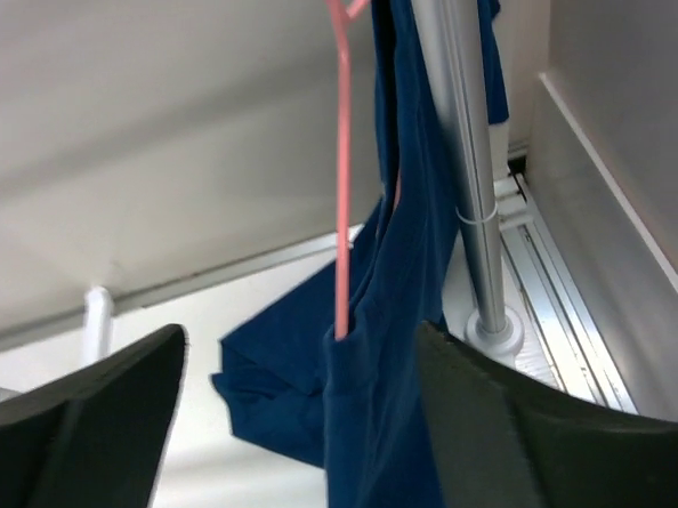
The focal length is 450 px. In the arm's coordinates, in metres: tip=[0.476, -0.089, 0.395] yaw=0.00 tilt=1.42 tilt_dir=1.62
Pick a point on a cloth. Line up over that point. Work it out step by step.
Cloth: pixel (301, 380)
Going straight down, the gripper lands at: (427, 471)
Gap right in the image ~ -0.126 m
Gap up in the image ~ 0.101 m
Image right, in the arm's axes = (cos(yaw), sin(yaw)) = (cos(0.00), sin(0.00)) = (1.000, 0.000)
Image up, in the arm's axes = (-sin(yaw), cos(yaw)) = (0.000, 1.000)
Move = gap right * image right + gap up * image up = -0.126 * (1.000, 0.000) + 0.101 * (0.000, 1.000) = (-0.126, 0.101) m
Target = tip + move = (0.476, -0.089) + (-0.126, 0.101) = (0.350, 0.012) m
Length of the move = sqrt((-0.126)**2 + 0.101**2) = 0.161 m
Lined up before moving (within 0.02 m)? 0.161 >= 0.02, so no
